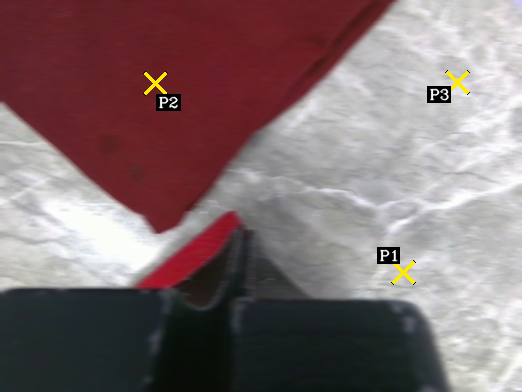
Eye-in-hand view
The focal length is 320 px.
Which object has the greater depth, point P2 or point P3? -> Point P3
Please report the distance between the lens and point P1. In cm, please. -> 21.3 cm
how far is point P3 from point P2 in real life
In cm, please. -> 18.3 cm
